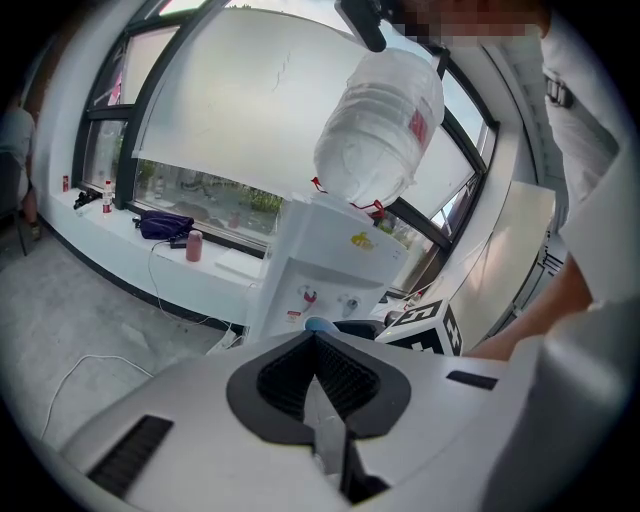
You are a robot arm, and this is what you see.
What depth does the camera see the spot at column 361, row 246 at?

That's 10.8 inches.

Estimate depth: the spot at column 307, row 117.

Depth: 25.8 inches.

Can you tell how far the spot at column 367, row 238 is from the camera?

Looks like 10.6 inches.

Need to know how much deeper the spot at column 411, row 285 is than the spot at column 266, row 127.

It's 29.8 inches deeper.

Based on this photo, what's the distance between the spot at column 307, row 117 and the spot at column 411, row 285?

I'd say 65.2 inches.

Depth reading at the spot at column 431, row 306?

About 5.7 inches from the camera.

